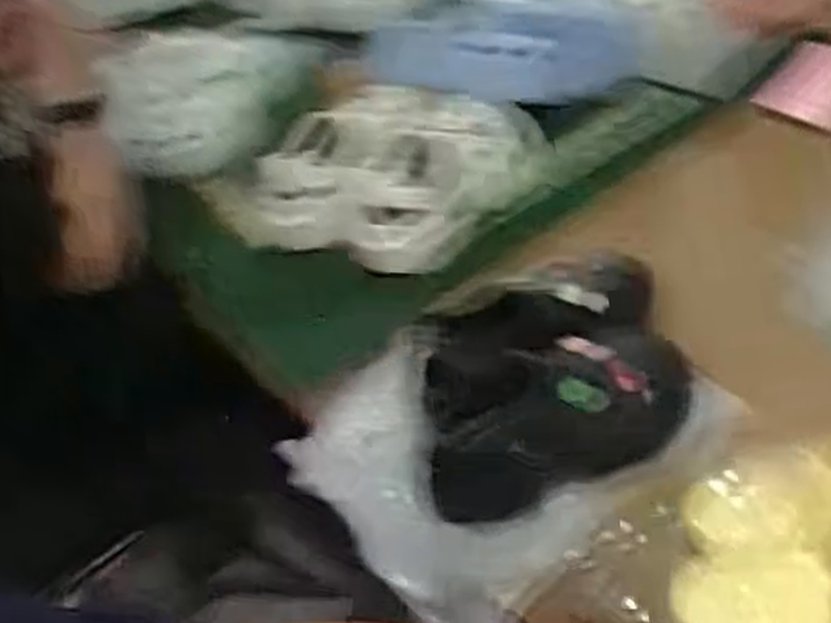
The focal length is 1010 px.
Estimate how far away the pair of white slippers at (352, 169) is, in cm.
123.5
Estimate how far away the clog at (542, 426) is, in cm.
95.0
